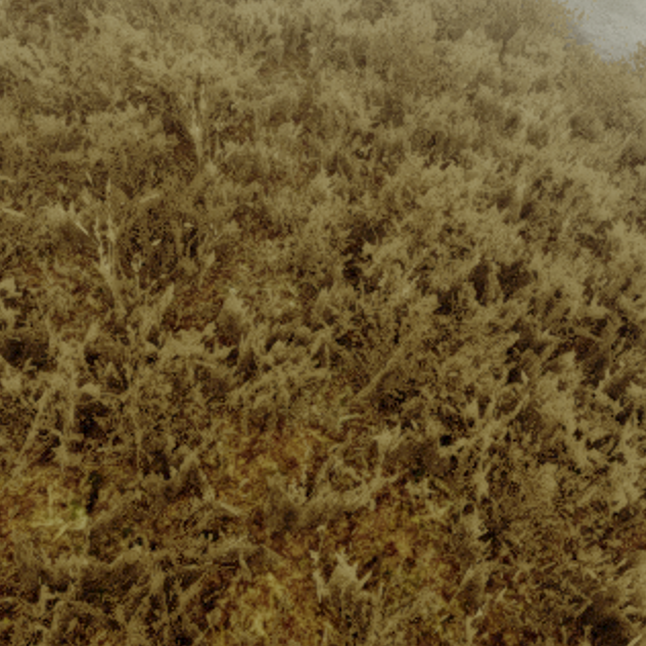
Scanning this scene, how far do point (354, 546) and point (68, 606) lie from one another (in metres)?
1.17

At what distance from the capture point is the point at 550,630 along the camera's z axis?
10.5 ft

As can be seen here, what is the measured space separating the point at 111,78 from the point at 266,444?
2623mm

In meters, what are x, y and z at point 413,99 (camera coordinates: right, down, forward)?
(0.71, -1.77, 4.93)

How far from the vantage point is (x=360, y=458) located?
350 cm

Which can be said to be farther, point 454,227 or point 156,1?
point 156,1

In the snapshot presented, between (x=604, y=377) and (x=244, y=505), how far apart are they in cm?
225

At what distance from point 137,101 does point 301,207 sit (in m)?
1.45

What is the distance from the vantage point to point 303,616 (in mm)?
3062

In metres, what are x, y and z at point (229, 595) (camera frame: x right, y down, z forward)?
(-0.35, 1.11, 3.06)

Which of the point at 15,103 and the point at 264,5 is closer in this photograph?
the point at 15,103

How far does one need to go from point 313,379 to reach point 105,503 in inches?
41.2

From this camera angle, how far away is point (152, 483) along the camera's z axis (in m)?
2.95

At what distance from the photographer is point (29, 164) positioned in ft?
12.5

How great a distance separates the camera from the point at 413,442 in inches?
134

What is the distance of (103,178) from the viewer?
3907 mm

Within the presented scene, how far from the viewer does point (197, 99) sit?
4.49 m

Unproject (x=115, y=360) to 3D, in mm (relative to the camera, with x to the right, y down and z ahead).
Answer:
(-916, 143, 3267)

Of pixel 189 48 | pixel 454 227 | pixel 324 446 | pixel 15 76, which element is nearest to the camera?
pixel 324 446

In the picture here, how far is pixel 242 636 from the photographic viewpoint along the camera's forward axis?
2.92 metres

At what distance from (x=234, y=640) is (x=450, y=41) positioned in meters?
4.96

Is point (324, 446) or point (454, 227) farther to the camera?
point (454, 227)

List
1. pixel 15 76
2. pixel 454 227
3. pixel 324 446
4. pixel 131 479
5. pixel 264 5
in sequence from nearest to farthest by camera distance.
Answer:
pixel 131 479, pixel 324 446, pixel 454 227, pixel 15 76, pixel 264 5
